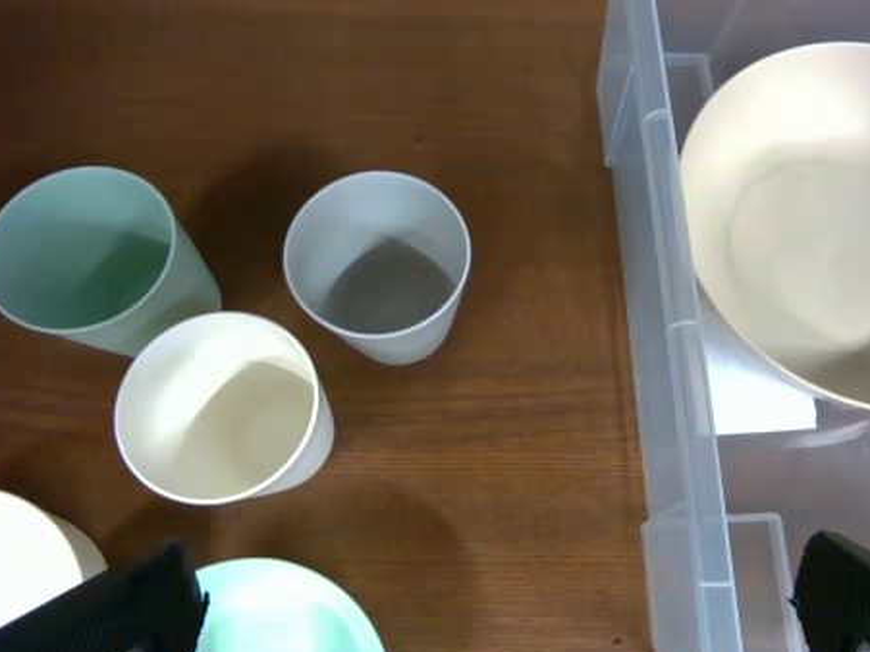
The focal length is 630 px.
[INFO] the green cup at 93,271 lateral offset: Left: 20.5 cm.
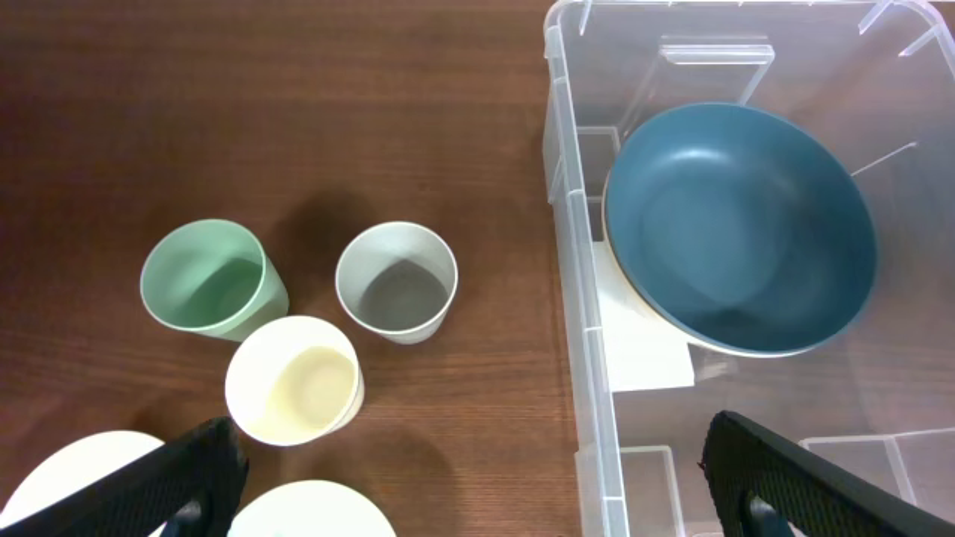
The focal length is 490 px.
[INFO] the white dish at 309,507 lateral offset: Left: 11.1 cm.
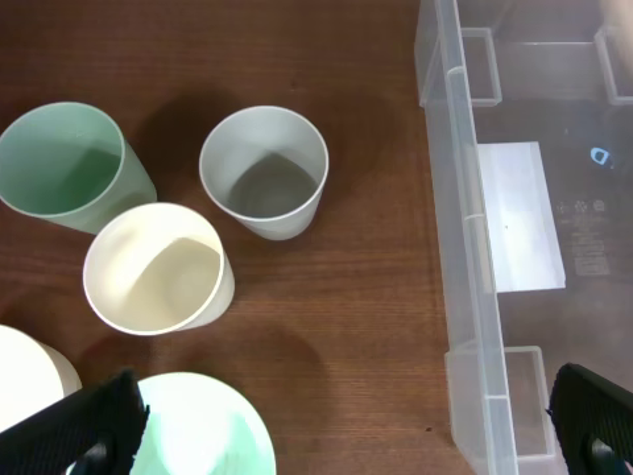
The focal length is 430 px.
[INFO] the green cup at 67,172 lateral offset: Left: 20.5 cm.
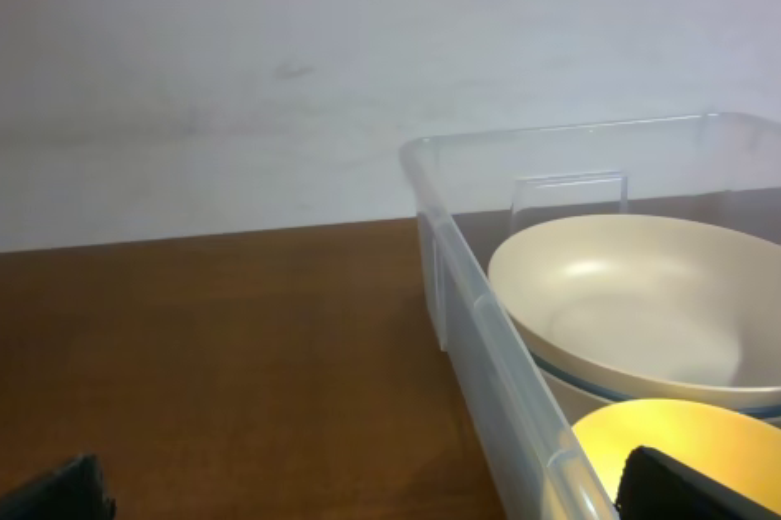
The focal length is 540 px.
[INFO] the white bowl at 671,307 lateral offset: Right: 21.6 cm.
